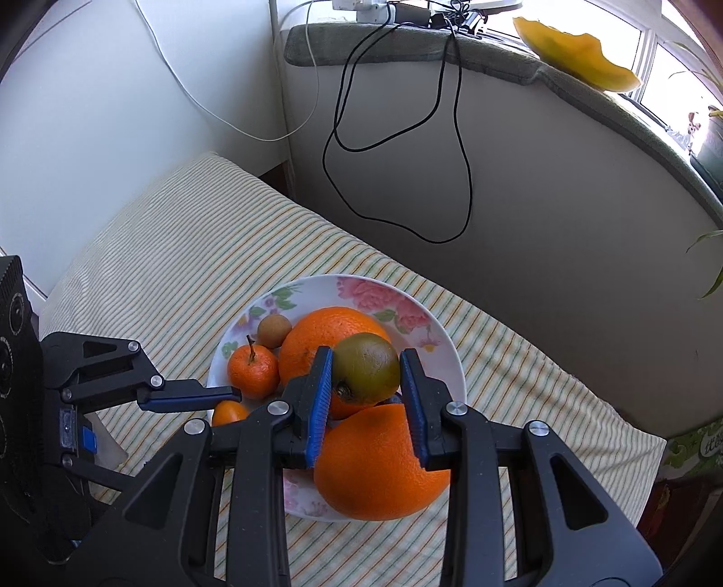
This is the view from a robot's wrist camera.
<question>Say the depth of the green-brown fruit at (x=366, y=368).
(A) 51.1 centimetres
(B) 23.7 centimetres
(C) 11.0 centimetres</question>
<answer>(C)</answer>
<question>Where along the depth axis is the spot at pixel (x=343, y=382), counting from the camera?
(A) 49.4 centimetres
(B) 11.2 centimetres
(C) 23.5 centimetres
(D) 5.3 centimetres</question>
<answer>(B)</answer>
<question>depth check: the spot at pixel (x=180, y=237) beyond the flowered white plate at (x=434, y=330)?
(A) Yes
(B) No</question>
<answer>(A)</answer>
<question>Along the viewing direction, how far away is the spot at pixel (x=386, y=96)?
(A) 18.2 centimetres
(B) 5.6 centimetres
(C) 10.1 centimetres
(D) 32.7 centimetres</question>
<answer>(D)</answer>
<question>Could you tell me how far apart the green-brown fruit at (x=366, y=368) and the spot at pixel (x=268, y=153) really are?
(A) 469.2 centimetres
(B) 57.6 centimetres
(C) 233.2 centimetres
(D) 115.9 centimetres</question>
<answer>(B)</answer>
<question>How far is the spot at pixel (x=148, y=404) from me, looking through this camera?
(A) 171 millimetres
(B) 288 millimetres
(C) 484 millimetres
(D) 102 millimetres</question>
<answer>(D)</answer>
